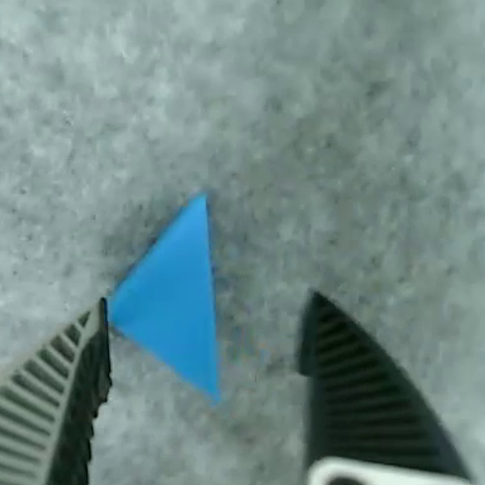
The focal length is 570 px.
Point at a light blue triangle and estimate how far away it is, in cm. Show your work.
Position in the image: (173, 297)
Opposite edges: (109, 303), (214, 297)
Size in the image = sqrt((214 - 109)**2 + (303 - 297)**2) = 105 px
Actual size ~ 2.2 cm
Depth = focal length * actual size / size in the image = 570 * 2.2 / 105 = 11.9 cm
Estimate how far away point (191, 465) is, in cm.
14.5
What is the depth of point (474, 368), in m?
0.141
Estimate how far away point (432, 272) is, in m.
0.134
